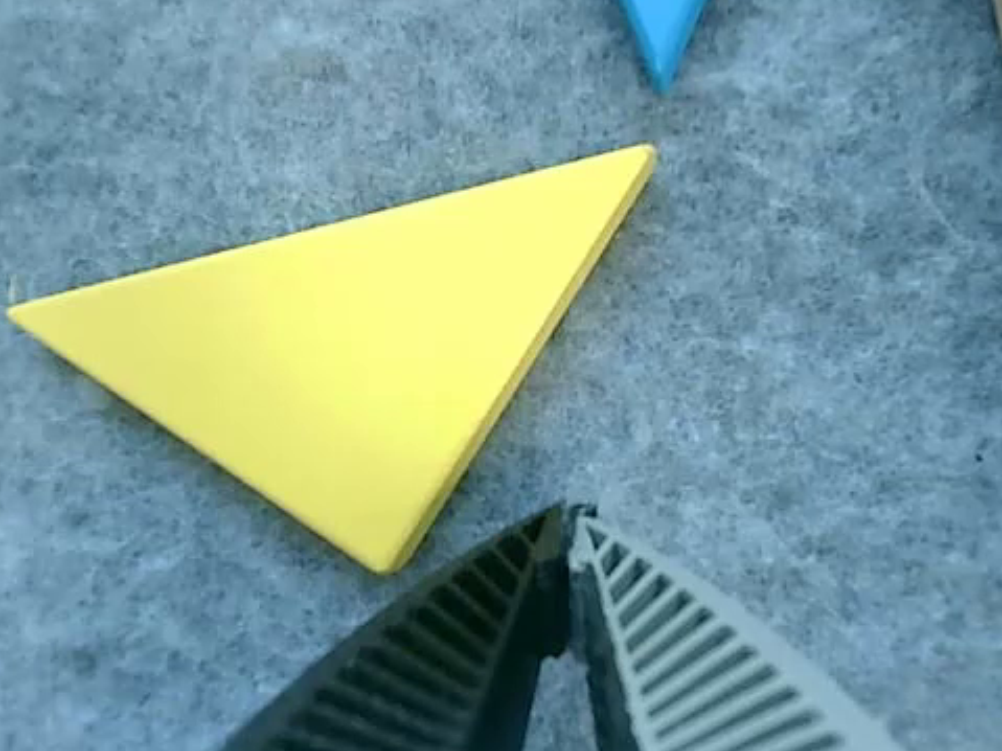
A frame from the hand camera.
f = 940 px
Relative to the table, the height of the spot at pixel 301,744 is 4.7 cm.
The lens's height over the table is 12.8 cm.
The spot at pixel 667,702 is 4.1 cm above the table.
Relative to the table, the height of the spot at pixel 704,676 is 3.7 cm.
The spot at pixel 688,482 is 0.0 cm above the table.
